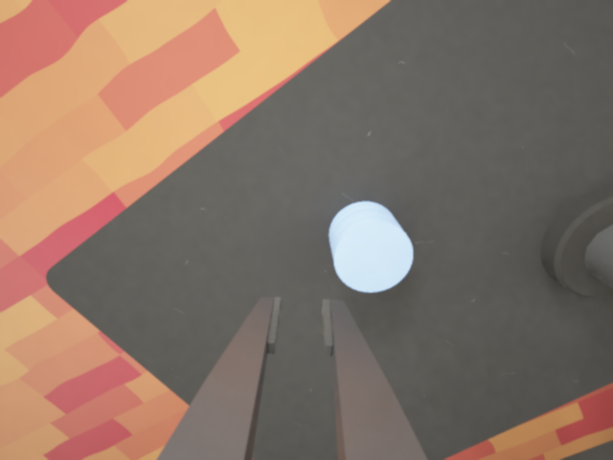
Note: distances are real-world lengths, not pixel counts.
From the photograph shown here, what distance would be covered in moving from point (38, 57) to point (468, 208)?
0.32m

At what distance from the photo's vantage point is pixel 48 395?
340 mm

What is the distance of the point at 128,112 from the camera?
0.24 m

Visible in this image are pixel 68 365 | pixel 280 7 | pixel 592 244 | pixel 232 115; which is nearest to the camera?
pixel 280 7

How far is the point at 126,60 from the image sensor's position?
0.752 feet

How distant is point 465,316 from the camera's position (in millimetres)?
315

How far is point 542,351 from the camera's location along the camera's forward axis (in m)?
0.33

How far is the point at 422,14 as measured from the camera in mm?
223

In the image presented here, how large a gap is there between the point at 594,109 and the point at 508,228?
3.91 inches

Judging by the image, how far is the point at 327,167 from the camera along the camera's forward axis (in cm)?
25.9

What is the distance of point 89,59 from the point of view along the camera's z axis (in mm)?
229

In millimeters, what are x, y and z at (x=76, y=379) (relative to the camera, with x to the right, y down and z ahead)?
(-218, 141, 332)

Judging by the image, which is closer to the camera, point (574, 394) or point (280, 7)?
point (280, 7)

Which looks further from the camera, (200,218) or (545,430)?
(545,430)

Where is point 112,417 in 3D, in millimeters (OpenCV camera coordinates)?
(-195, 188, 353)

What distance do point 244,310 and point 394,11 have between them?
249 mm

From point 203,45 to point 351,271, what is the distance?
17.9 cm
